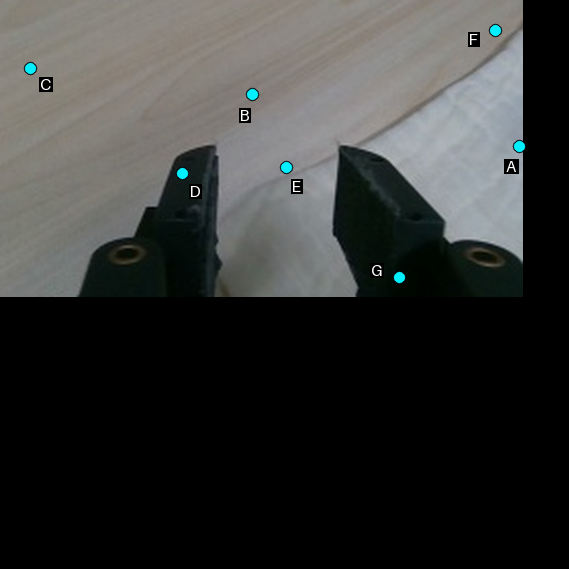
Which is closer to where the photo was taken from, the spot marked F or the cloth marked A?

cloth marked A

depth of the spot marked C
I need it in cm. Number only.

16.2

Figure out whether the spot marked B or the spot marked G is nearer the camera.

spot marked G

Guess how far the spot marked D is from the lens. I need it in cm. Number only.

9.0

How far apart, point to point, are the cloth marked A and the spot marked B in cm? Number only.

9.9

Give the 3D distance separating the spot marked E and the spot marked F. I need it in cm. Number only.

11.4

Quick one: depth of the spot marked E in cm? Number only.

15.2

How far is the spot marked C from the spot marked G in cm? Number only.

15.0

